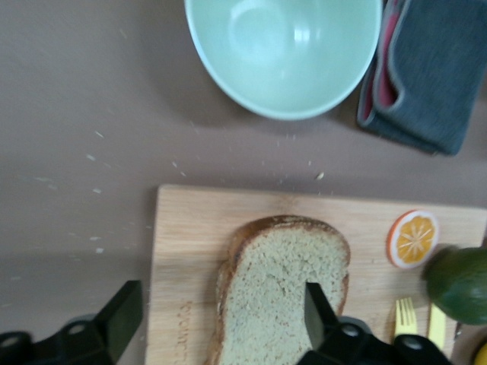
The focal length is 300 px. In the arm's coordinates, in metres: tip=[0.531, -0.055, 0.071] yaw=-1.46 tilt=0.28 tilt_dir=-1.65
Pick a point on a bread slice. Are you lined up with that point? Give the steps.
Bread slice: pixel (285, 289)
Spot straight below the gripper: (207, 249)
Error right in the picture ~ 0.058 m
Error up in the picture ~ -0.036 m
Picture right, in the arm's axes = (cos(yaw), sin(yaw)) = (cos(-1.46), sin(-1.46)) = (0.111, -0.994)
Picture up, in the arm's axes = (-sin(yaw), cos(yaw)) = (0.994, 0.111)
Move = error right * picture right + error up * picture up = 0.058 * (0.111, -0.994) + (-0.036) * (0.994, 0.111) = (-0.029, -0.062) m
Goal = tip + move = (0.531, -0.055) + (-0.029, -0.062) = (0.502, -0.117) m
Length of the move = sqrt((-0.029)**2 + (-0.062)**2) = 0.068 m
Lined up (within 0.02 m)? 0.068 >= 0.02, so no
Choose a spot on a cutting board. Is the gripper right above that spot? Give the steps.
Cutting board: pixel (183, 251)
Spot straight below the gripper: (207, 249)
Error right in the picture ~ -0.018 m
Error up in the picture ~ 0.001 m
Picture right, in the arm's axes = (cos(yaw), sin(yaw)) = (cos(-1.46), sin(-1.46)) = (0.111, -0.994)
Picture up, in the arm's axes = (-sin(yaw), cos(yaw)) = (0.994, 0.111)
Move = error right * picture right + error up * picture up = -0.018 * (0.111, -0.994) + 0.001 * (0.994, 0.111) = (-0.001, 0.018) m
Goal = tip + move = (0.531, -0.055) + (-0.001, 0.018) = (0.530, -0.037) m
Length of the move = sqrt((-0.001)**2 + 0.018**2) = 0.018 m
Lined up (within 0.02 m)? 0.018 < 0.02, so yes
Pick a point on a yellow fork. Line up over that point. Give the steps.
Yellow fork: pixel (405, 321)
Spot straight below the gripper: (207, 249)
Error right in the picture ~ 0.189 m
Error up in the picture ~ -0.097 m
Picture right, in the arm's axes = (cos(yaw), sin(yaw)) = (cos(-1.46), sin(-1.46)) = (0.111, -0.994)
Picture up, in the arm's axes = (-sin(yaw), cos(yaw)) = (0.994, 0.111)
Move = error right * picture right + error up * picture up = 0.189 * (0.111, -0.994) + (-0.097) * (0.994, 0.111) = (-0.075, -0.199) m
Goal = tip + move = (0.531, -0.055) + (-0.075, -0.199) = (0.456, -0.254) m
Length of the move = sqrt((-0.075)**2 + (-0.199)**2) = 0.213 m
Lined up before moving (within 0.02 m)? 0.213 >= 0.02, so no
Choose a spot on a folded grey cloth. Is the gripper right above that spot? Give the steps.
Folded grey cloth: pixel (426, 75)
Spot straight below the gripper: (207, 249)
Error right in the picture ~ 0.187 m
Error up in the picture ~ 0.132 m
Picture right, in the arm's axes = (cos(yaw), sin(yaw)) = (cos(-1.46), sin(-1.46)) = (0.111, -0.994)
Picture up, in the arm's axes = (-sin(yaw), cos(yaw)) = (0.994, 0.111)
Move = error right * picture right + error up * picture up = 0.187 * (0.111, -0.994) + 0.132 * (0.994, 0.111) = (0.152, -0.171) m
Goal = tip + move = (0.531, -0.055) + (0.152, -0.171) = (0.683, -0.226) m
Length of the move = sqrt(0.152**2 + (-0.171)**2) = 0.229 m
Lined up (within 0.02 m)? 0.229 >= 0.02, so no
